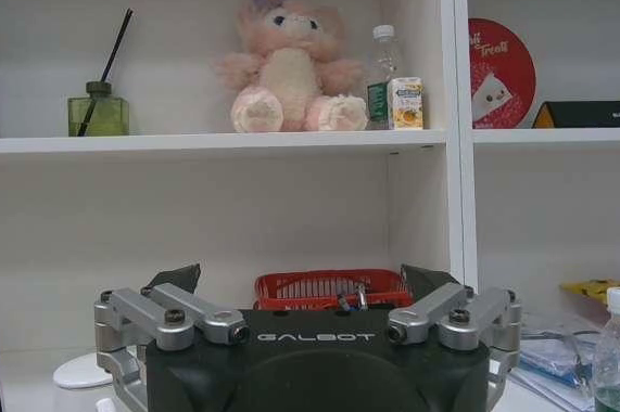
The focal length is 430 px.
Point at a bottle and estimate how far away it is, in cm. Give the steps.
Pixel: (101, 113)
Endpoints: (68, 108), (127, 108)
Apparent size = 127 - 68 = 59 px
True size ≈ 9.6 cm
Depth = focal length * true size / apparent size = 430 * 9.6 / 59 = 70.0 cm
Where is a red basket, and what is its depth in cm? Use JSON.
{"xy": [279, 285], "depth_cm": 76.5}
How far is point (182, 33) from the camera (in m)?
0.77
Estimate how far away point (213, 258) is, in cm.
76.4
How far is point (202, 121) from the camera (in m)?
0.77
